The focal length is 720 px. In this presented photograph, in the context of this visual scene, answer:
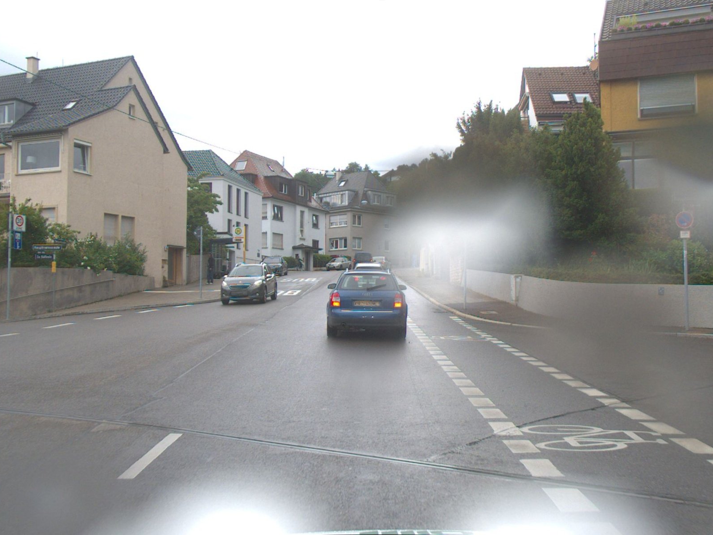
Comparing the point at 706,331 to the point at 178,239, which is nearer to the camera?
the point at 706,331

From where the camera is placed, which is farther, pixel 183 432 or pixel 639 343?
pixel 639 343

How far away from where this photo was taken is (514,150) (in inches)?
962

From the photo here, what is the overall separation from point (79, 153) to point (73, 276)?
36.0 ft

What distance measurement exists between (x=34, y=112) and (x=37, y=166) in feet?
16.1

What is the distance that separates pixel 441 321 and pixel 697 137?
39.1 feet

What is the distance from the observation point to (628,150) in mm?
25824

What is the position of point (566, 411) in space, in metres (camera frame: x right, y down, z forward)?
(2.28, 1.49, 7.75)

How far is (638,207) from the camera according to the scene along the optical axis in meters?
23.0

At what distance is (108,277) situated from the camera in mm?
30989

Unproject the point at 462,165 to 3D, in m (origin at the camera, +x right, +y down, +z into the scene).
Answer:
(5.37, -4.94, 36.31)

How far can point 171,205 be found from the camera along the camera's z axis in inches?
1686

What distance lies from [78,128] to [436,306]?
18481 millimetres

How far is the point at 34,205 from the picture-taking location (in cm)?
3347

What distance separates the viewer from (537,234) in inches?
941

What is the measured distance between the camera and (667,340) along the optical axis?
16265 mm

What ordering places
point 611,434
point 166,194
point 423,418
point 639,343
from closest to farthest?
point 611,434 → point 423,418 → point 639,343 → point 166,194

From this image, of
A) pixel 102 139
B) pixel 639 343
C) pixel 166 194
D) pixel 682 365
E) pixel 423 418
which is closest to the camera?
pixel 423 418

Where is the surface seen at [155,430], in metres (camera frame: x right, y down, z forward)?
(-1.87, 1.45, 6.79)

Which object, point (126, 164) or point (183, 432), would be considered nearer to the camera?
point (183, 432)

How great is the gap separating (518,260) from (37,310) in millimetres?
19037

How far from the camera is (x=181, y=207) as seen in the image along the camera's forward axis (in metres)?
43.7

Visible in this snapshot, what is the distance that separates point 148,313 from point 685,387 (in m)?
19.2
